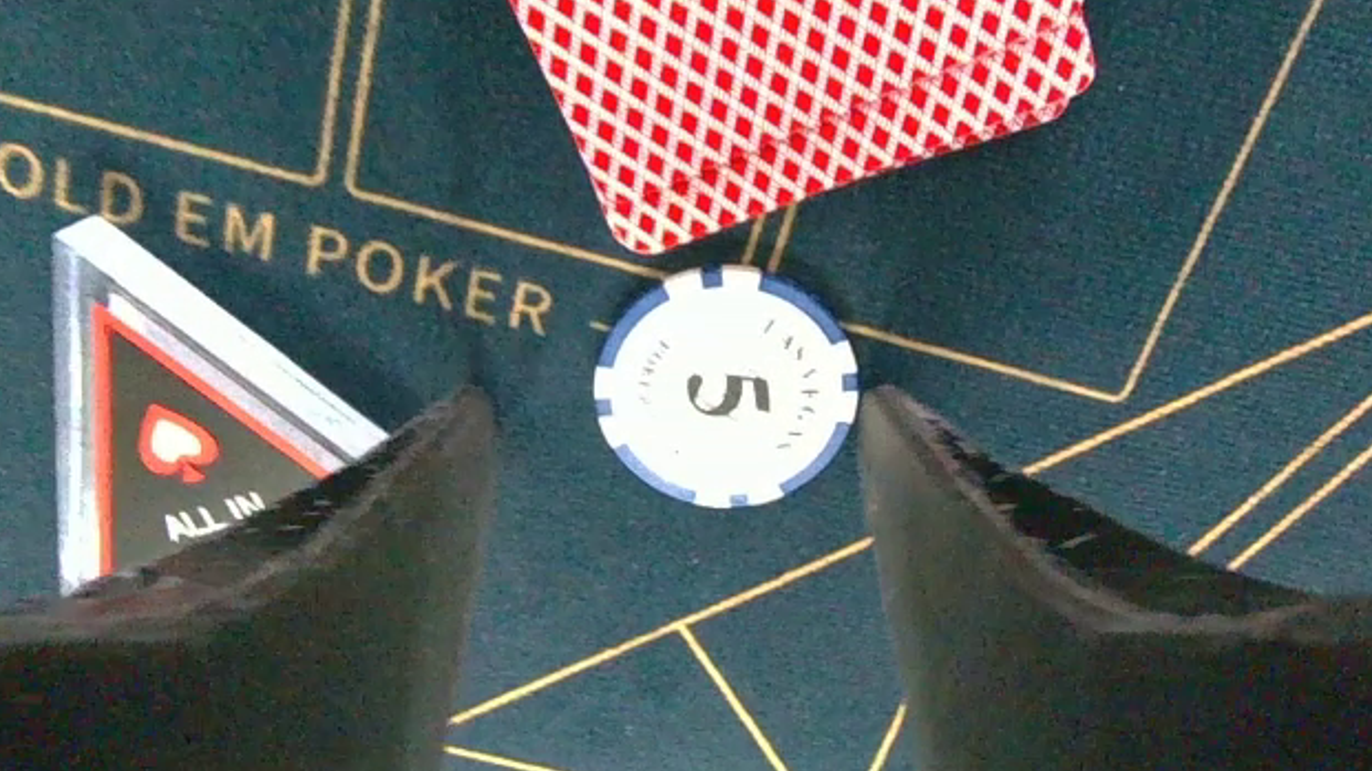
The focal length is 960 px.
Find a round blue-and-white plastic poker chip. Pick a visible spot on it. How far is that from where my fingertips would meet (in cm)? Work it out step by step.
Where the fingertips would meet: pixel (672, 410), depth ≈ 14.9 cm
Round blue-and-white plastic poker chip: pixel (725, 381), depth ≈ 14.5 cm
Ahead = object depth - fingertip depth = 14.5 - 14.9 = -0.4 cm
Right of the fingertips ≈ 0.8 cm
Down from the fingertips ≈ -0.5 cm
Straight-line distance = √(ahead² + right² + down²) = √((-0.4)² + 0.8² + (-0.5)²) = 1.0 cm
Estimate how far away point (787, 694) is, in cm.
17.0
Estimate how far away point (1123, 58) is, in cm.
12.9
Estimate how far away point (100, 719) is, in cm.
4.9
